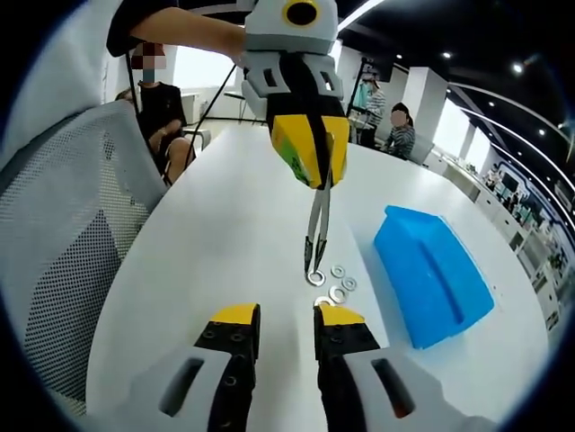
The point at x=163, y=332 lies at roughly 0.102 m from the camera.
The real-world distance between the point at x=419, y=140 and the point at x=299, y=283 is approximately 2.391 m.
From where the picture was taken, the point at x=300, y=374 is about 0.102 m away.
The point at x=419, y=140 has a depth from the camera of 1.718 m.
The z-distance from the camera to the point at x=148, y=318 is 0.106 m.
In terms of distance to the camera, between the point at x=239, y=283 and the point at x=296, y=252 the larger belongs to the point at x=296, y=252.
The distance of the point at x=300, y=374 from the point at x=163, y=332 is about 0.107 m.
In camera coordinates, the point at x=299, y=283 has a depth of 0.169 m.
